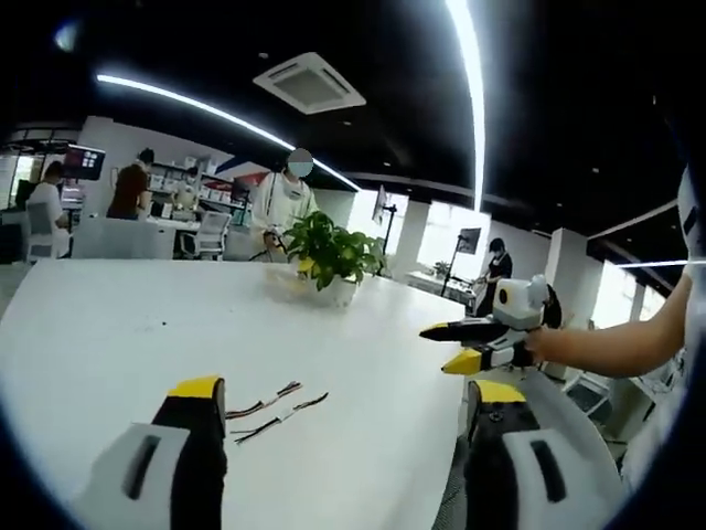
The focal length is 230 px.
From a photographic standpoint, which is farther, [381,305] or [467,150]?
[467,150]

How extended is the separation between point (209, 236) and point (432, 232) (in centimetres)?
484.1

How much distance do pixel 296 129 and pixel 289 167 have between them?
2.788 meters

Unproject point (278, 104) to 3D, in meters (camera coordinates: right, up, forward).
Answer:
(-1.079, 2.605, 2.718)

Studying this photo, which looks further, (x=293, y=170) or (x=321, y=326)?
(x=293, y=170)

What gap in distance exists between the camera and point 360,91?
2060 millimetres

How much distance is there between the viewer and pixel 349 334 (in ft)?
2.181

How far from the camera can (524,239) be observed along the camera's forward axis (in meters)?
4.387

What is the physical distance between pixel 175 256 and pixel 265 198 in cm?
184.9

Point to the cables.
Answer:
(270, 401)

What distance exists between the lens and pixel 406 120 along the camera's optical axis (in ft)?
8.555

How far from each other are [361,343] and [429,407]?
0.277m

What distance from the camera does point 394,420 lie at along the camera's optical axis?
1.081ft

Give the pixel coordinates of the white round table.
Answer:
(110, 331)

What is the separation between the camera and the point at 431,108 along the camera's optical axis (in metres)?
2.127

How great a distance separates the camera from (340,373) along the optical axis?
0.443m

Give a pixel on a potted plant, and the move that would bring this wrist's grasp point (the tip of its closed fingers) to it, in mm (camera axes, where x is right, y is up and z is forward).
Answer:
(331, 256), offset (-59, 115, 667)

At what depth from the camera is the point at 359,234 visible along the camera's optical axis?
0.821 meters

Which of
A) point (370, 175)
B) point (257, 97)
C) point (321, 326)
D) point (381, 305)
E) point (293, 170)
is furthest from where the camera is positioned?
point (370, 175)

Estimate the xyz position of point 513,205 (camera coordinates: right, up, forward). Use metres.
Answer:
(3.595, 1.528, 4.006)
